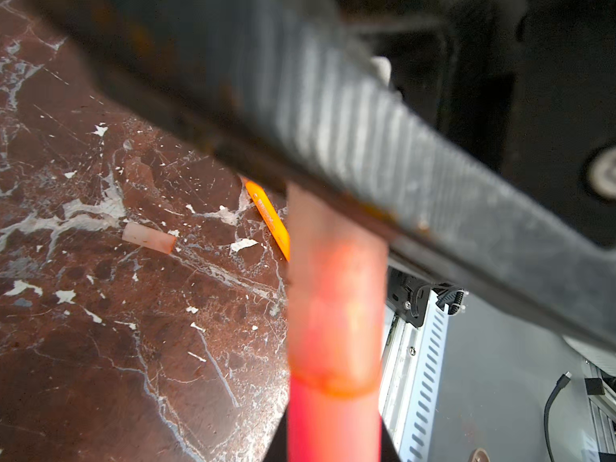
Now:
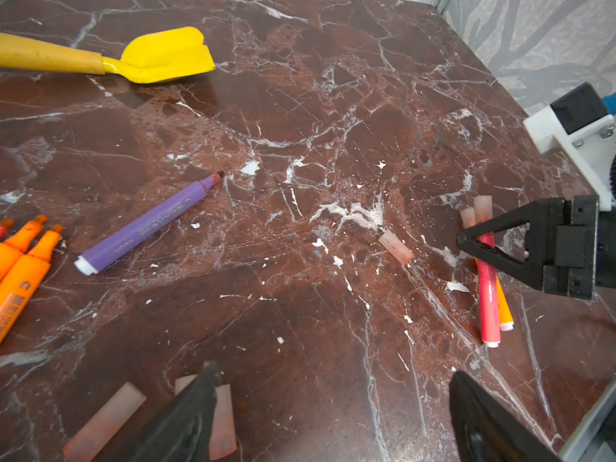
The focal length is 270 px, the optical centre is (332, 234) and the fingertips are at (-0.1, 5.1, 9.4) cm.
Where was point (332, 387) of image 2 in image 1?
[108, 445]
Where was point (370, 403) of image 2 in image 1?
[166, 424]
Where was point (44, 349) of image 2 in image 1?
out of view
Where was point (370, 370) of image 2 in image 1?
[157, 392]
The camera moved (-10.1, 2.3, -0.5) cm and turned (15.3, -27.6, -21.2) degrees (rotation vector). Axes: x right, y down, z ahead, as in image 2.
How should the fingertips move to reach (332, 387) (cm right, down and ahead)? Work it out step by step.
Same point in image 1: (108, 445)
Lens distortion: small
Corrected for the turn = (108, 445) rotated by (-15.3, 27.6, 21.2) degrees = (190, 425)
Disparity in x = 190 − 332 = -142 px
Pixels from centre = 190 − 332 = -142 px
Depth = (focal length × move right − pixels from centre × move ahead) / disparity = (270 × (-10.1) − (-142) × (-0.5)) / (-142) = (-2727 − 71) / (-142) = -2798 / (-142) = 19.7 cm
Right of the camera ≈ 0.0 cm
Down from the camera ≈ 10.4 cm
Offset = (right, down, depth) − fingertips = (0.0, 10.4, 19.7) − (-0.1, 5.1, 9.4) = (0.1, 5.3, 10.3) cm
Between the fingers? no
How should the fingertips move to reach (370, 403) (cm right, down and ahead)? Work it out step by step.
Same point in image 1: (166, 424)
Lens distortion: small
Corrected for the turn = (166, 424) rotated by (-15.3, 27.6, 21.2) degrees = (231, 439)
Disparity in x = 231 − 370 = -139 px
Pixels from centre = 231 − 332 = -101 px
Depth = (focal length × move right − pixels from centre × move ahead) / disparity = (270 × (-10.1) − (-101) × (-0.5)) / (-139) = (-2727 − 50.5) / (-139) = -2777.5 / (-139) = 20.0 cm
Right of the camera ≈ 2.8 cm
Down from the camera ≈ 11.7 cm
Offset = (right, down, depth) − fingertips = (2.8, 11.7, 20.0) − (-0.1, 5.1, 9.4) = (2.9, 6.6, 10.6) cm
Between the fingers? no
